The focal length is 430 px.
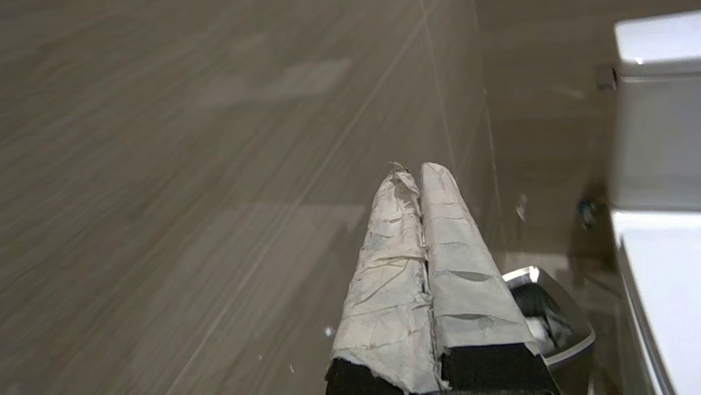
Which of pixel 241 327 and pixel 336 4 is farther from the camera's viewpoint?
pixel 336 4

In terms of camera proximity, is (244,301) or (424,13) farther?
(424,13)

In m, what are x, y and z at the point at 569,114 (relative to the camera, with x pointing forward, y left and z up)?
(0.967, -0.510, 0.194)

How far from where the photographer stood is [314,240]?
14.36 inches

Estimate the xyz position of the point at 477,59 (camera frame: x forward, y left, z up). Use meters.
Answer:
(0.908, -0.273, 0.296)

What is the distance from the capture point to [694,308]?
59.0 centimetres

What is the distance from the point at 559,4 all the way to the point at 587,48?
112mm

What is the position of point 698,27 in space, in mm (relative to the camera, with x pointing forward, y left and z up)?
(640, -549, 269)

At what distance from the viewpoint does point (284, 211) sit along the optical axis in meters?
0.328

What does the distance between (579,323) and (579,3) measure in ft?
2.042

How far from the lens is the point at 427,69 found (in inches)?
24.08

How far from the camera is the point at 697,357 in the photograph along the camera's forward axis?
54.2 centimetres

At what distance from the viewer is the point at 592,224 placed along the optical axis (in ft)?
3.761

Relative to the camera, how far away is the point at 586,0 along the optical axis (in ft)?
2.622

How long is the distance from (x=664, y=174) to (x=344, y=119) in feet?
2.083

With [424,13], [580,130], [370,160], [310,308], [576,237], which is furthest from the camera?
[576,237]

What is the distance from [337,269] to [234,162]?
0.161m

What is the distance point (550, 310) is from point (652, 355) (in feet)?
0.976

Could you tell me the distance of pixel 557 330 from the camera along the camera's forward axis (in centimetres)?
86.0

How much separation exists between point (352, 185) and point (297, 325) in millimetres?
144

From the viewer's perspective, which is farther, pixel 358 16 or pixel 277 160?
pixel 358 16

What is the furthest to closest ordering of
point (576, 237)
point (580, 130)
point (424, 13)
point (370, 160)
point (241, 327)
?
point (576, 237), point (580, 130), point (424, 13), point (370, 160), point (241, 327)

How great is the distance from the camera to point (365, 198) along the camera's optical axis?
44.7cm
